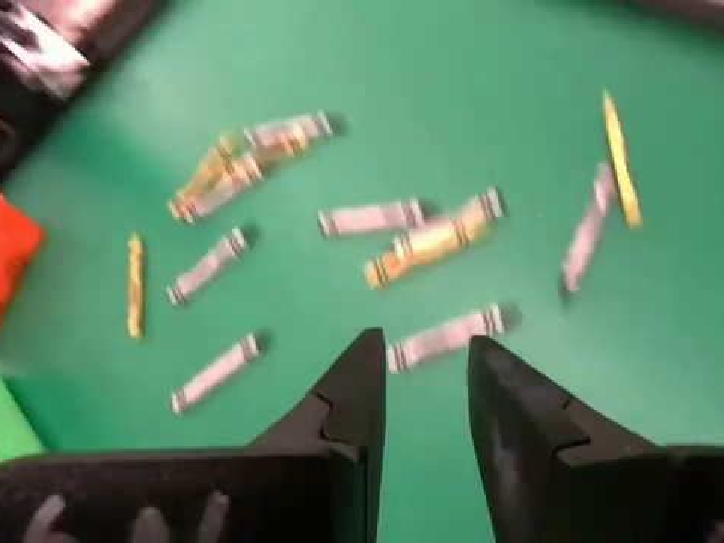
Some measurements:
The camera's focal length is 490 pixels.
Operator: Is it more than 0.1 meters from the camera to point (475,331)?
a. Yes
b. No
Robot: a. Yes
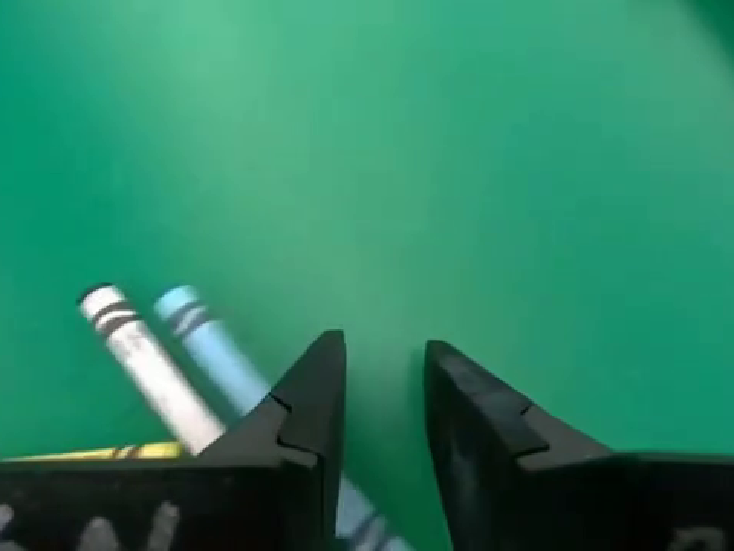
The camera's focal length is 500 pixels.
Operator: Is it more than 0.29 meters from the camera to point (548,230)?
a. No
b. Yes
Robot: a. No
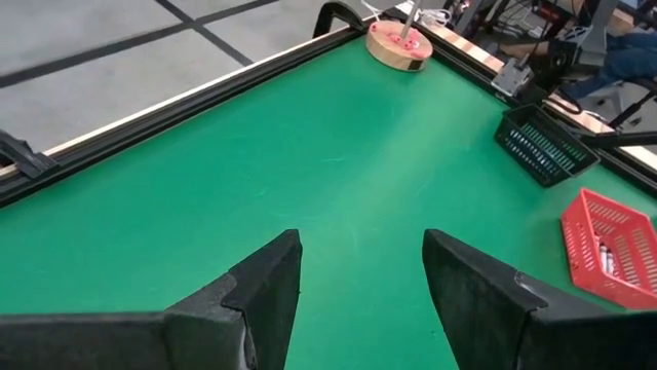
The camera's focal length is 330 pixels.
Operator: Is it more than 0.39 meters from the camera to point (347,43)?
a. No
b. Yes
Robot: b. Yes
